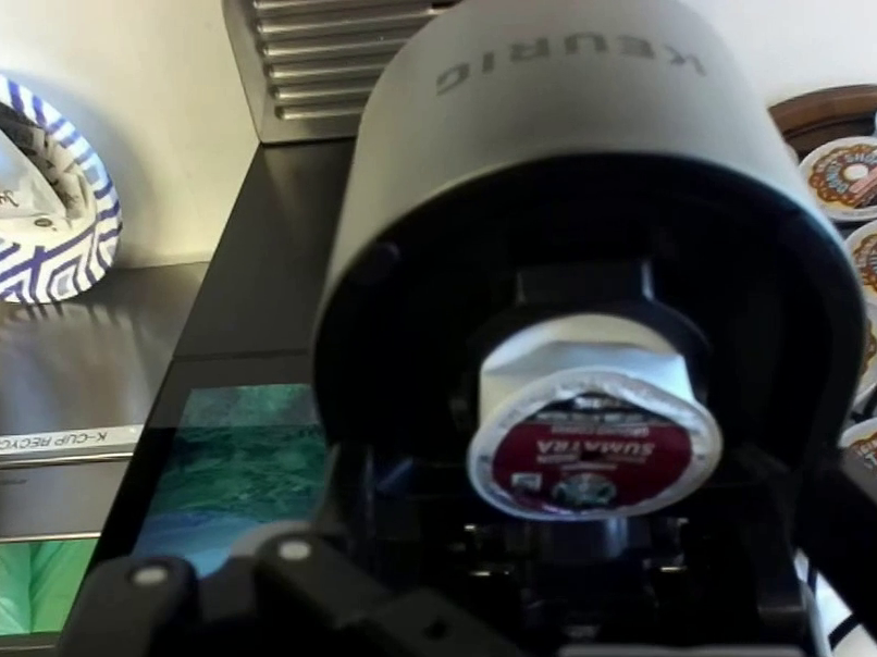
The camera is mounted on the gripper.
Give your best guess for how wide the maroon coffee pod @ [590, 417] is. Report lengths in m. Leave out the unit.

0.044

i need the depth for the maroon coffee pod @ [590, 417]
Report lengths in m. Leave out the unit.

0.158

